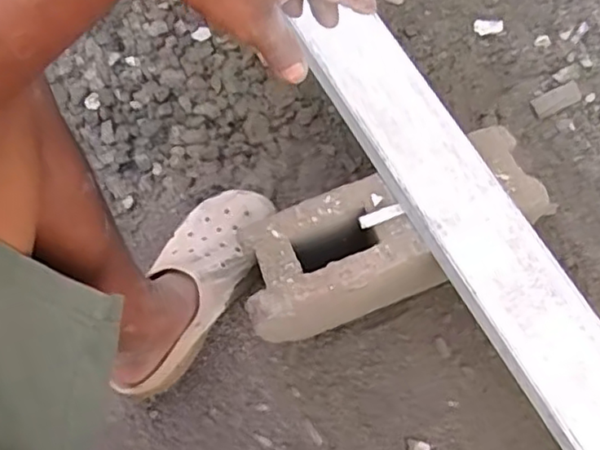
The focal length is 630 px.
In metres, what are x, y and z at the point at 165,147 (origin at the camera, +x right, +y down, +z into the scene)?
(-0.186, -0.107, 0.871)

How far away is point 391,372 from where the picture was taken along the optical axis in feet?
2.409

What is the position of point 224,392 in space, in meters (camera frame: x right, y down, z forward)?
(-0.090, 0.200, 0.753)

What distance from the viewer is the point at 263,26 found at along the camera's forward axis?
0.370m

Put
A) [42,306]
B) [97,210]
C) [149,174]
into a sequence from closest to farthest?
[42,306], [97,210], [149,174]

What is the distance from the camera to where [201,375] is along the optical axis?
0.763m

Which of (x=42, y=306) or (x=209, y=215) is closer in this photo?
(x=42, y=306)

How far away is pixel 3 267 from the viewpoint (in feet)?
1.324

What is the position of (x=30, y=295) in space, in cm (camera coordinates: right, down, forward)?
(-18.1, 4.7, 42.6)

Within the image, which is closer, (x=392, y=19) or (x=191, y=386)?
(x=191, y=386)

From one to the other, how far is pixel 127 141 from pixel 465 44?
1.597 feet

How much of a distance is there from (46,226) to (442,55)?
601mm

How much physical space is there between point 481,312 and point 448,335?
21.7 cm

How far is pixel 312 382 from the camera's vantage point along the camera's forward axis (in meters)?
0.744

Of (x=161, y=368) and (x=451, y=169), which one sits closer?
(x=451, y=169)

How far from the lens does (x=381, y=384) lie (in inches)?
28.77

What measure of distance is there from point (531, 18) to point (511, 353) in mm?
526

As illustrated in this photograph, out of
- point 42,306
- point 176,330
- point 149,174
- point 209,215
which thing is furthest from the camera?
point 149,174

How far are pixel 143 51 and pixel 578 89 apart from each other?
59.6 centimetres

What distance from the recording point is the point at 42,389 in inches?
17.72

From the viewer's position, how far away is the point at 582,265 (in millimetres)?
751

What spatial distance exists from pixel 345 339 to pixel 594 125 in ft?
1.349

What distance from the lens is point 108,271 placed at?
1.871ft
